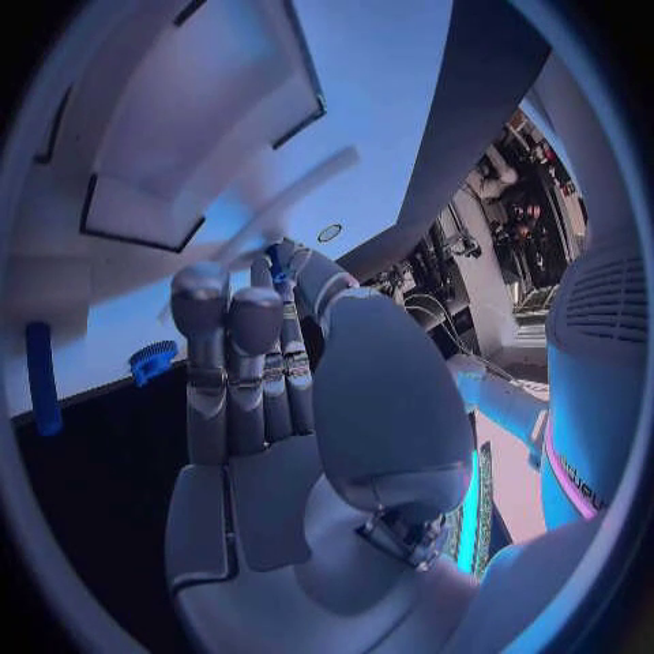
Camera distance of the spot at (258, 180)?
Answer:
Approx. 6.8 centimeters.
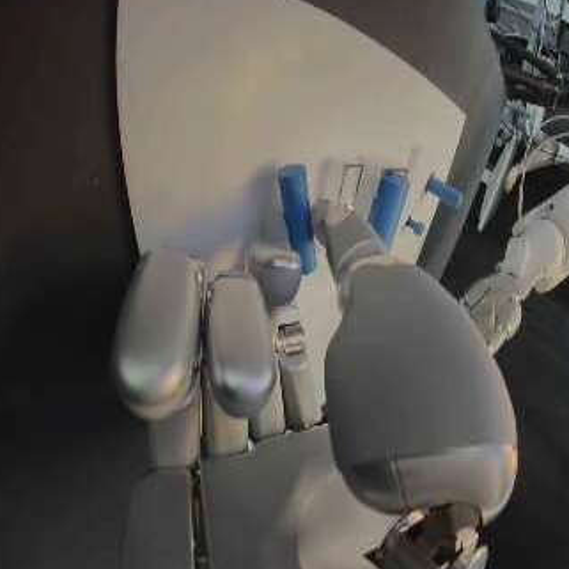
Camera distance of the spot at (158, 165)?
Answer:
Approx. 8.6 centimeters.
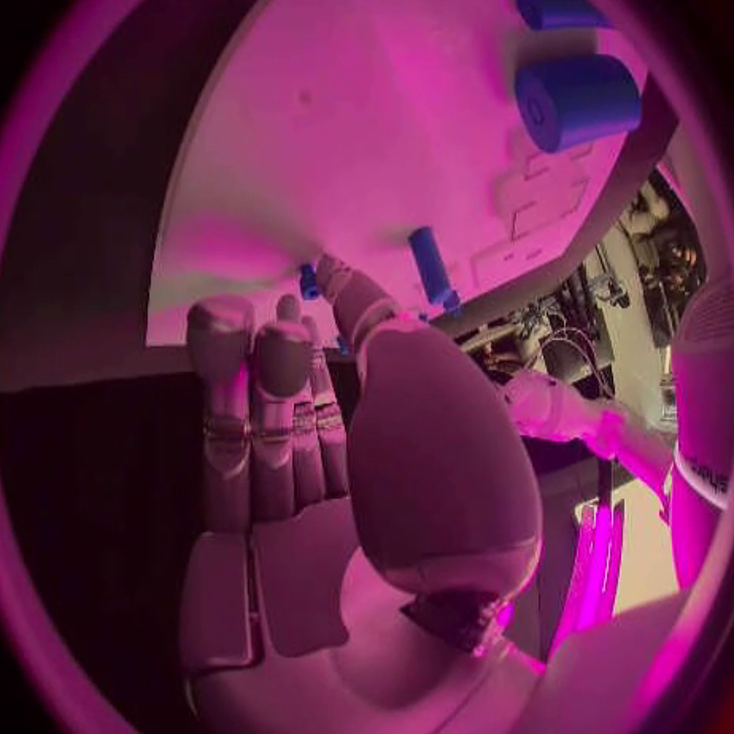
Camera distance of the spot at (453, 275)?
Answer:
Approx. 22.1 centimeters.
